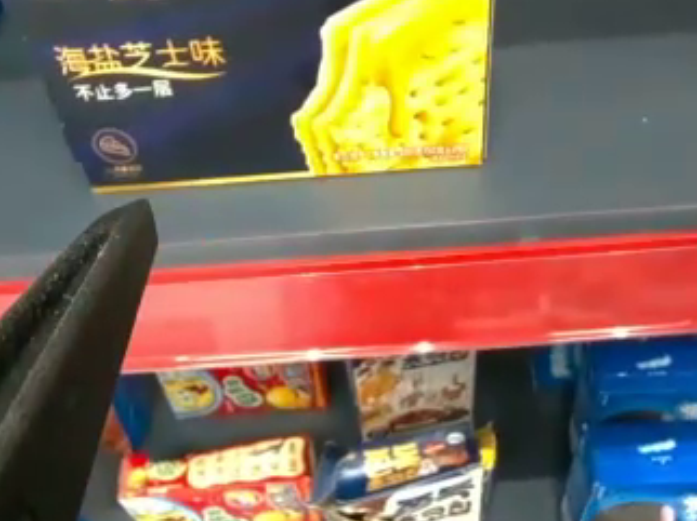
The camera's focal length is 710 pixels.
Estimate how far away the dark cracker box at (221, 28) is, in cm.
24.4
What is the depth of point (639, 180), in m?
0.28
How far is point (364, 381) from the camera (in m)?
0.60
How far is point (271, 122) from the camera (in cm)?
27.1
